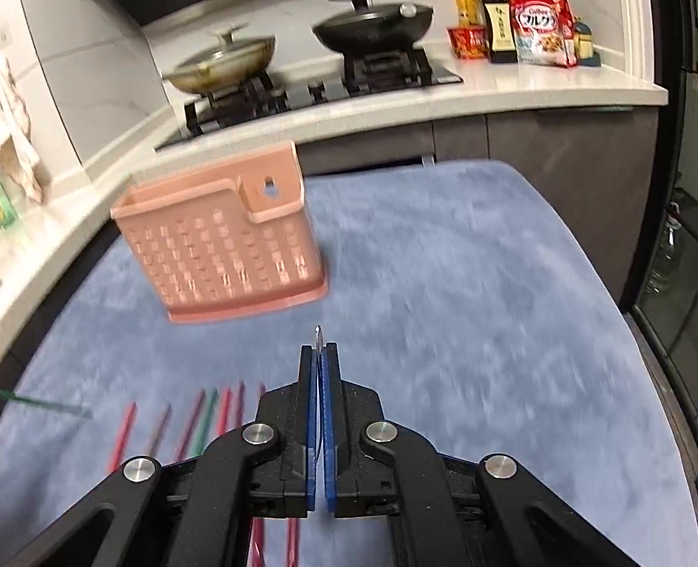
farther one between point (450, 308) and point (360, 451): point (450, 308)
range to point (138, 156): 84.0 centimeters
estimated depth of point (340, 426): 8.5 centimeters
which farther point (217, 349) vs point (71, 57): point (71, 57)
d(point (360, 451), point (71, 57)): 110.2 centimeters
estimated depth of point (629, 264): 95.2 centimeters
